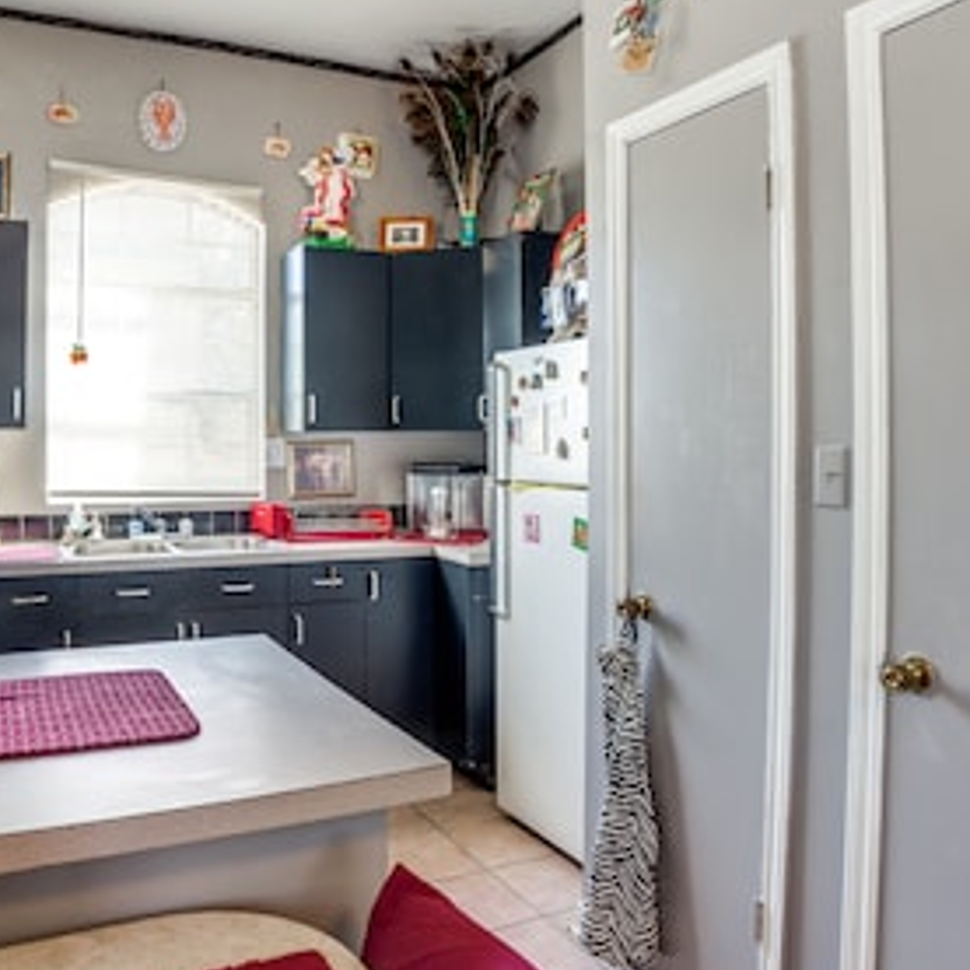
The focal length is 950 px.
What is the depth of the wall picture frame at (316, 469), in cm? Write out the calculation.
Edges: (287, 469), (355, 469)
Actual size: about 31.5 cm
Apparent size = 355 - 287 = 68 px
Depth = focal length * actual size / apparent size = 950 * 31.5 / 68 = 440.1 cm
